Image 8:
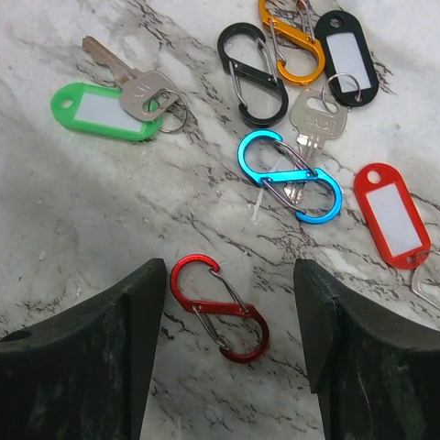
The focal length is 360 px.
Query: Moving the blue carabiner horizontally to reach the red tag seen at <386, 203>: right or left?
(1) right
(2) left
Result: (1)
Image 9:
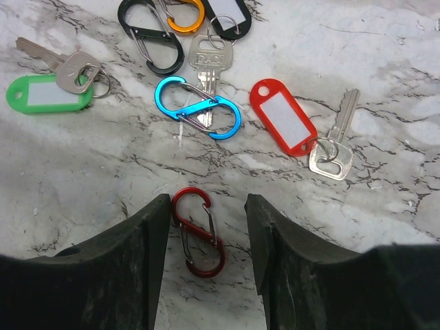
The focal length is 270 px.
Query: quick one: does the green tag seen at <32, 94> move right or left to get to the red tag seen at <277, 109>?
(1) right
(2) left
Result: (1)
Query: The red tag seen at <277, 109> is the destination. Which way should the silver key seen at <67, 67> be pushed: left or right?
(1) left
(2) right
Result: (2)
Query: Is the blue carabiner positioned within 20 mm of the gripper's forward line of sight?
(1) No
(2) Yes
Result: (1)
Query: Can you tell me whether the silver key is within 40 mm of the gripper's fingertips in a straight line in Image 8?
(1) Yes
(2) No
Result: (2)
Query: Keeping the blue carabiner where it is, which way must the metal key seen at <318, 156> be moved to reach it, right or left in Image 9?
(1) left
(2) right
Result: (1)
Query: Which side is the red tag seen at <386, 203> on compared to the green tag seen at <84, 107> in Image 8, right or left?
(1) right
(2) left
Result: (1)
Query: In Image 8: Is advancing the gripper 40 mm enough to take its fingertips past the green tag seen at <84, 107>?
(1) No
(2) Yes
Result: (1)
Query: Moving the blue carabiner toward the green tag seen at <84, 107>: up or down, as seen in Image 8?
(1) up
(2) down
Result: (1)
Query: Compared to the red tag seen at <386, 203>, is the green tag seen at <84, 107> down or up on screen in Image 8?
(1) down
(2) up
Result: (2)
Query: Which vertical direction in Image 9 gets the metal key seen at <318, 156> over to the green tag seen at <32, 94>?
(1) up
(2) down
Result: (1)
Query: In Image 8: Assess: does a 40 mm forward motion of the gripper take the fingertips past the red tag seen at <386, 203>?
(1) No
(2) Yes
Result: (2)
